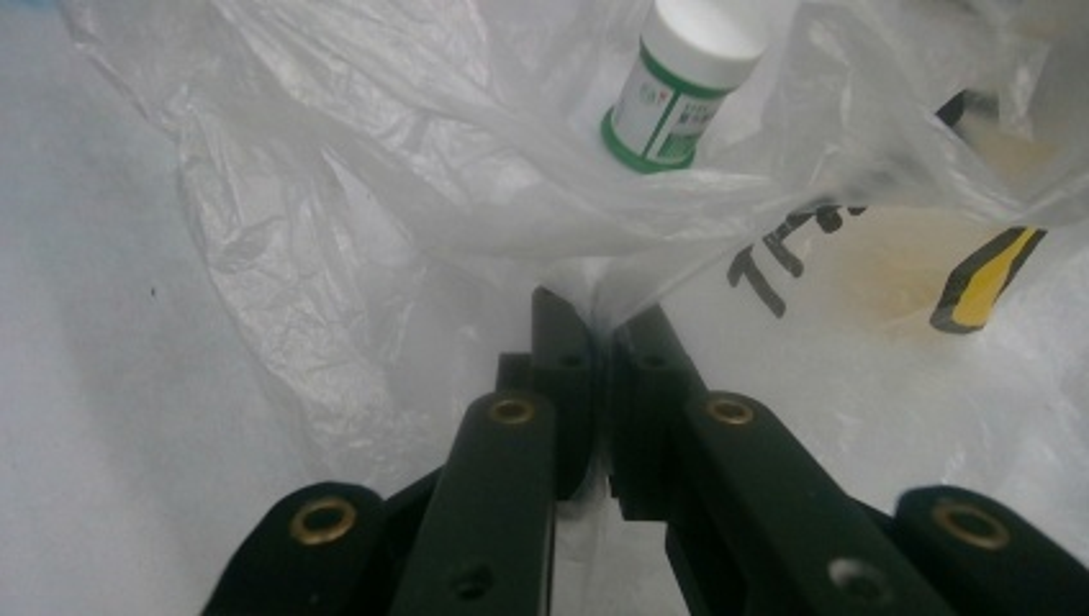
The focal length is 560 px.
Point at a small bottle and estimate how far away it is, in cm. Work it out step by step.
Pixel: (705, 37)
Endpoints: (638, 59), (721, 100)
Apparent span = sqrt((721 - 638)**2 + (100 - 59)**2) = 93 px
Actual span ~ 3.1 cm
Depth = focal length * actual span / apparent span = 560 * 3.1 / 93 = 18.7 cm
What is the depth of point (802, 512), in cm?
5.4
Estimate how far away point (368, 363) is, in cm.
14.0
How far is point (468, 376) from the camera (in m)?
0.14
